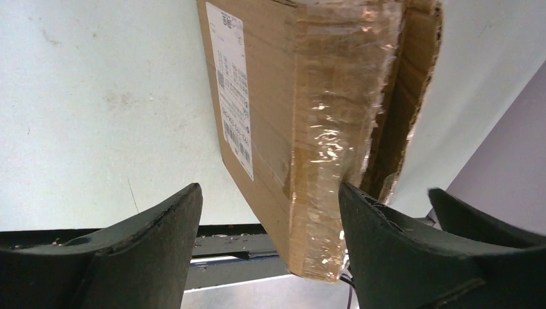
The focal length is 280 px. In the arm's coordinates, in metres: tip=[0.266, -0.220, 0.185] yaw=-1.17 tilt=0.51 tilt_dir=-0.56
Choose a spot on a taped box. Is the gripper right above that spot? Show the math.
Taped box: at (321, 64)
Going straight down, the gripper lands at: (199, 83)
Error right in the image ≈ 0.025 m
Error up in the image ≈ 0.063 m
Image right, in the arm's axes = (cos(yaw), sin(yaw)) = (cos(-1.17), sin(-1.17)) = (0.390, -0.921)
Image up, in the arm's axes = (-sin(yaw), cos(yaw)) = (0.921, 0.390)
Move = error right × image right + error up × image up = 0.025 × (0.390, -0.921) + 0.063 × (0.921, 0.390) = (0.068, 0.002) m
New position = tip + move = (0.266, -0.220) + (0.068, 0.002) = (0.334, -0.218) m
Distance to move = √(0.068² + 0.002²) = 0.068 m
Lined up (within 0.02 m)? 0.068 ≥ 0.02, so no
